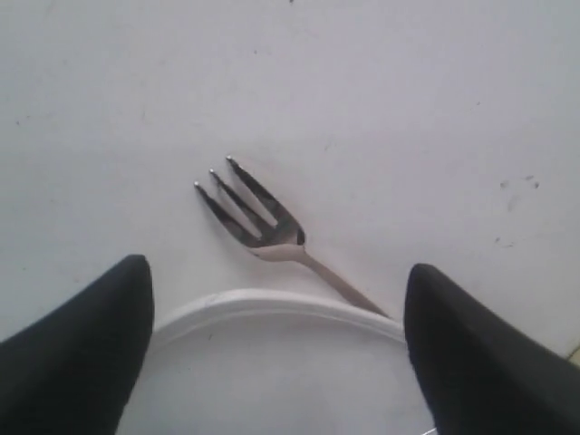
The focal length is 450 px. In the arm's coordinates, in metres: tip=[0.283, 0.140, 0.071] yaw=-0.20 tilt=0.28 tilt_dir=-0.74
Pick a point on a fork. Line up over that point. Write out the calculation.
Fork: pixel (281, 242)
Going straight down, the gripper lands at: (245, 196)
Offset right in the picture ≈ 0.014 m
Offset up in the picture ≈ -0.022 m
Picture right, in the arm's axes = (cos(yaw), sin(yaw)) = (cos(-0.20), sin(-0.20)) = (0.980, -0.199)
Picture up, in the arm's axes = (-sin(yaw), cos(yaw)) = (0.199, 0.980)
Move = offset right * picture right + offset up * picture up = 0.014 * (0.980, -0.199) + (-0.022) * (0.199, 0.980) = (0.009, -0.024) m
Goal = tip + move = (0.283, 0.140) + (0.009, -0.024) = (0.292, 0.116) m
Length of the move = sqrt(0.009^2 + (-0.024)^2) = 0.026 m
Lined up to begin with (within 0.02 m)? 0.026 >= 0.02, so no
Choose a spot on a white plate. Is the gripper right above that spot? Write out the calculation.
White plate: pixel (246, 362)
Going straight down, the gripper lands at: (245, 196)
Offset right in the picture ≈ -0.002 m
Offset up in the picture ≈ -0.088 m
Picture right, in the arm's axes = (cos(yaw), sin(yaw)) = (cos(-0.20), sin(-0.20)) = (0.980, -0.199)
Picture up, in the arm's axes = (-sin(yaw), cos(yaw)) = (0.199, 0.980)
Move = offset right * picture right + offset up * picture up = -0.002 * (0.980, -0.199) + (-0.088) * (0.199, 0.980) = (-0.019, -0.086) m
Goal = tip + move = (0.283, 0.140) + (-0.019, -0.086) = (0.264, 0.054) m
Length of the move = sqrt((-0.019)^2 + (-0.086)^2) = 0.088 m
Lined up (within 0.02 m)? 0.088 >= 0.02, so no
